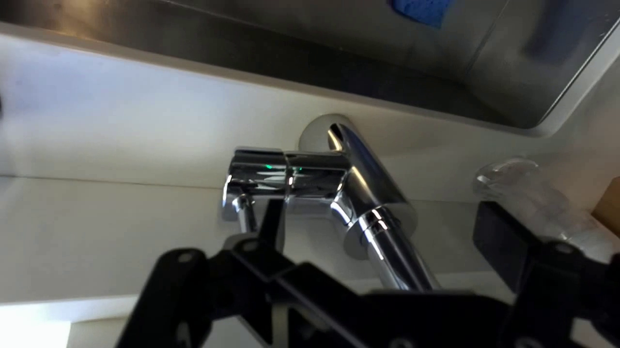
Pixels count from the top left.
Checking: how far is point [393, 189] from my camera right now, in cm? 23.0cm
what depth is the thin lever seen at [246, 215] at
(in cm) 20.7cm
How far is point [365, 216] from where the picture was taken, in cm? 22.0cm
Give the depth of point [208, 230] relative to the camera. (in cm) 25.7cm
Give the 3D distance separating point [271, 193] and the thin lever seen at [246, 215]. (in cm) 2.2cm
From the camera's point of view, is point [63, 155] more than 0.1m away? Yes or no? Yes
